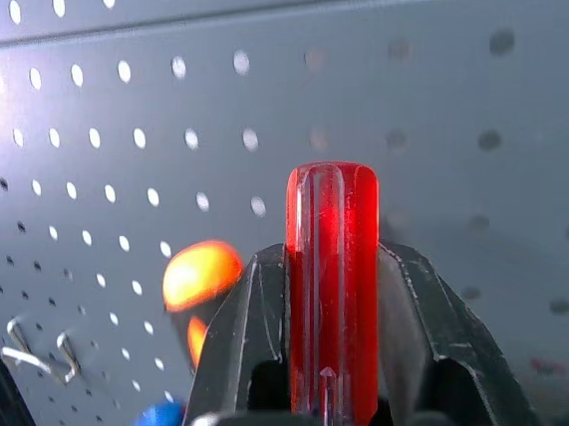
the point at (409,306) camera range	0.07 m.
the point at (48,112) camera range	0.18 m.
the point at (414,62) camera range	0.12 m.
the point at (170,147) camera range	0.16 m.
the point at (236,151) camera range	0.15 m.
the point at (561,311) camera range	0.12 m.
